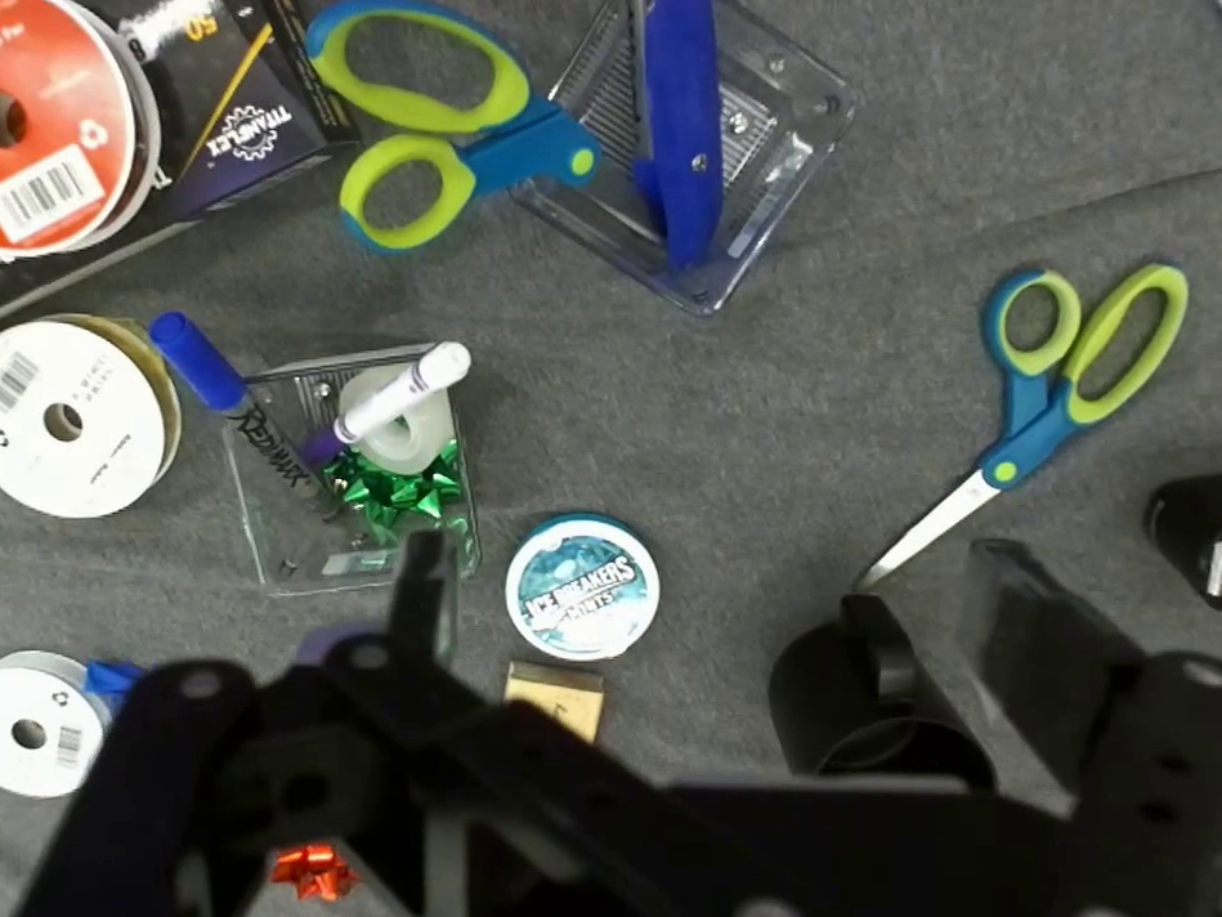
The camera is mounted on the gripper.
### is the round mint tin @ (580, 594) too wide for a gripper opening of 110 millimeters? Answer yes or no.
no

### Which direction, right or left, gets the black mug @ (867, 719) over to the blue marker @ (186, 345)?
left

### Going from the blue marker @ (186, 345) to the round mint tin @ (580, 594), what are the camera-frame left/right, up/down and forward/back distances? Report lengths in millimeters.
right by 147 millimeters, down by 109 millimeters, forward by 142 millimeters

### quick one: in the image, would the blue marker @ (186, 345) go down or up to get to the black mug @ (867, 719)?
down

